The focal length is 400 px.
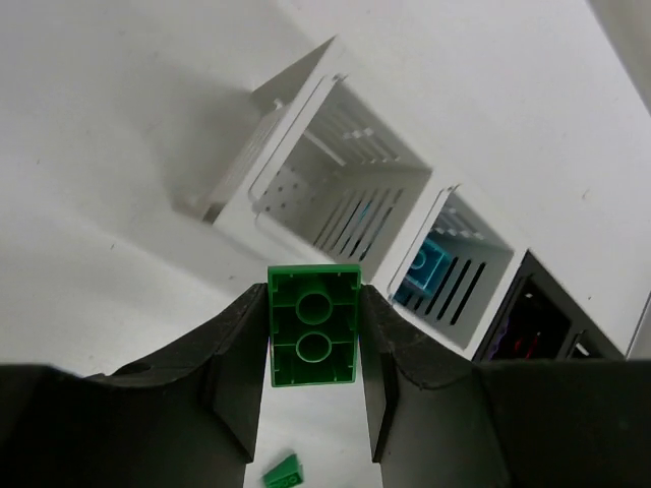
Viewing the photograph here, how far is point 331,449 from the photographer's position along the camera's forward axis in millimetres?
375

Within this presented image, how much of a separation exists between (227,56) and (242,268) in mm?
157

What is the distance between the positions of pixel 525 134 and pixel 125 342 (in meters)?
0.450

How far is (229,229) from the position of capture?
0.173m

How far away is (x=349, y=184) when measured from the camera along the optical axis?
0.958 feet

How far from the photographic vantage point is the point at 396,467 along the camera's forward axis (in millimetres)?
76

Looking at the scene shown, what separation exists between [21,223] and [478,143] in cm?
39.9

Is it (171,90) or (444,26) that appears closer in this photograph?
(171,90)

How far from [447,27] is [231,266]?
0.991ft

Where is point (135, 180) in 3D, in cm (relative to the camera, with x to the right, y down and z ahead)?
(-13.0, -4.7, 26.7)

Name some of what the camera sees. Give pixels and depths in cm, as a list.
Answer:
- green brick (314, 324): 14.1 cm
- empty-looking white container (346, 198): 28.4 cm

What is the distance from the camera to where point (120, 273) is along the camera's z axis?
27.0 cm

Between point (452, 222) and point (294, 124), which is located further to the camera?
point (452, 222)

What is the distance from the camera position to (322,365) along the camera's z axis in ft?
0.478

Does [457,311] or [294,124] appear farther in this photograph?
[457,311]

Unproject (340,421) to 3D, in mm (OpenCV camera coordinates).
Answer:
(11, 163, 375)

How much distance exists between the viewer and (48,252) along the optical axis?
24.9cm

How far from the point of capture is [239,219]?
175 mm
